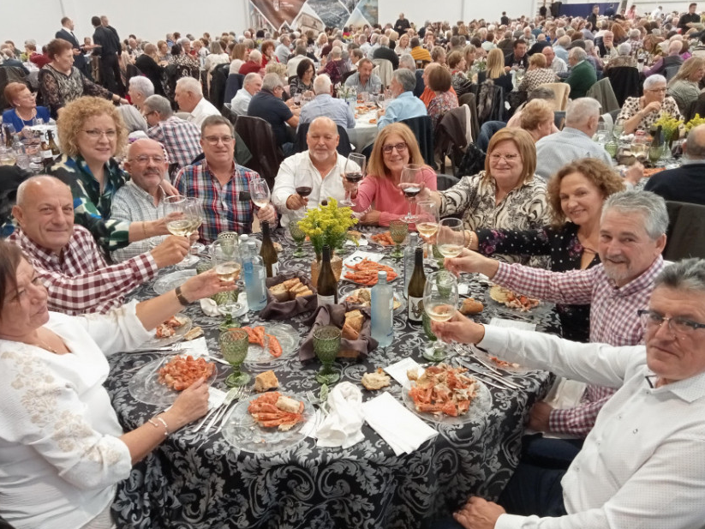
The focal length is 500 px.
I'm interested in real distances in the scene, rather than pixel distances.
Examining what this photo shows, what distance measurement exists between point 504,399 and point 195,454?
970 millimetres

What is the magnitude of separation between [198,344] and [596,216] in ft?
6.02

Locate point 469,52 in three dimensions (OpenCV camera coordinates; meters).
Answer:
(2.08, -3.77, 8.82)

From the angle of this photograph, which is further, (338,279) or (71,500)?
(338,279)

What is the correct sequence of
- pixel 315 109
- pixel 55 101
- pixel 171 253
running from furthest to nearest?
pixel 55 101
pixel 315 109
pixel 171 253

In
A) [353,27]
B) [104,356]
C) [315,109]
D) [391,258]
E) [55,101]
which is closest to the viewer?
[104,356]

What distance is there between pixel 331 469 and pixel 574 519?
671 mm

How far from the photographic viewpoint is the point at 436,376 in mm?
1640

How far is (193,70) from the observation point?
31.8ft

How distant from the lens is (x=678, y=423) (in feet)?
4.11

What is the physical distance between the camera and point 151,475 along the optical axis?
161 cm

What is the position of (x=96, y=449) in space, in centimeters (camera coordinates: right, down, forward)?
(-71, 51, 137)

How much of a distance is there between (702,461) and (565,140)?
304cm

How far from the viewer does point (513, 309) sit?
2.11 metres

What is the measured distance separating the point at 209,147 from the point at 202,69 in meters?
8.91

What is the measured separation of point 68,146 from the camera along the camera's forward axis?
2.82 m

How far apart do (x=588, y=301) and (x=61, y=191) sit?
2.24 m

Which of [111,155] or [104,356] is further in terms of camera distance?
[111,155]

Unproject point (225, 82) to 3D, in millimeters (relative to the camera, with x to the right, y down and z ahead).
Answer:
(-2310, -3310, 9058)

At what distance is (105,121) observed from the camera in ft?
9.27

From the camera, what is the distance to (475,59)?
9.44 meters

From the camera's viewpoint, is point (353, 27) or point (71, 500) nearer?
point (71, 500)

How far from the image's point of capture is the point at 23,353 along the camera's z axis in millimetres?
1352
